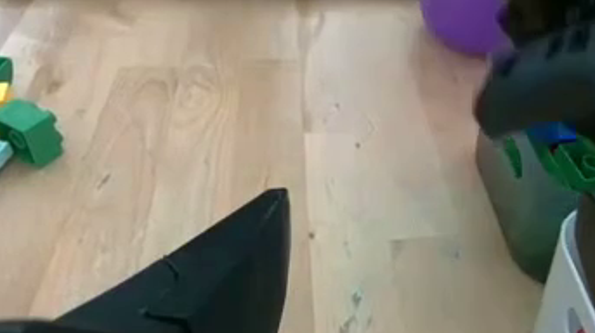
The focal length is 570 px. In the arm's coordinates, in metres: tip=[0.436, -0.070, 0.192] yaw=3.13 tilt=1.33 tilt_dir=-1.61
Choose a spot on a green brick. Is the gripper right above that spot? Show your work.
Green brick: at (25, 124)
Going straight down, the gripper lands: below the picture
Error right in the picture: about -0.212 m
Error up in the picture: about 0.195 m
Picture right, in the arm's axes = (cos(yaw), sin(yaw)) = (cos(3.13), sin(3.13)) = (-1.000, 0.012)
Picture up, in the arm's axes = (-sin(yaw), cos(yaw)) = (-0.012, -1.000)
Move = error right * picture right + error up * picture up = -0.212 * (-1.000, 0.012) + 0.195 * (-0.012, -1.000) = (0.210, -0.198) m
Goal = tip + move = (0.436, -0.070) + (0.210, -0.198) = (0.646, -0.268) m
Distance to move = sqrt(0.210^2 + (-0.198)^2) = 0.289 m
Lined up (within 0.02 m)? 0.289 >= 0.02, so no
